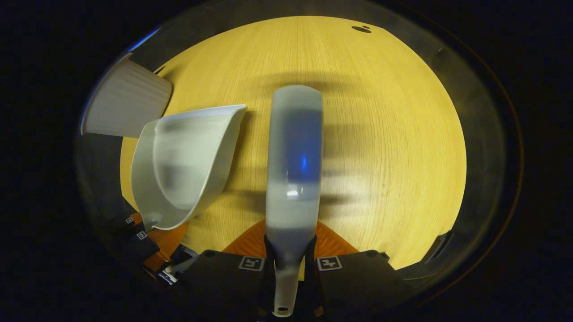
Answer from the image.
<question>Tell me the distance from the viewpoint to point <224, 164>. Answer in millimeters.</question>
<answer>118 mm</answer>
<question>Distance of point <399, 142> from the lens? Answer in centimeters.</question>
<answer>13.3 cm</answer>
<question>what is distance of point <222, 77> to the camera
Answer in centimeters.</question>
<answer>17.9 cm</answer>
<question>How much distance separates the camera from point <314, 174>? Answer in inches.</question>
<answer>3.6 in</answer>
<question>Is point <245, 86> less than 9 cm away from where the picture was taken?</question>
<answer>Nope</answer>
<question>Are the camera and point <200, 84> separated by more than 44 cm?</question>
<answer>Nope</answer>
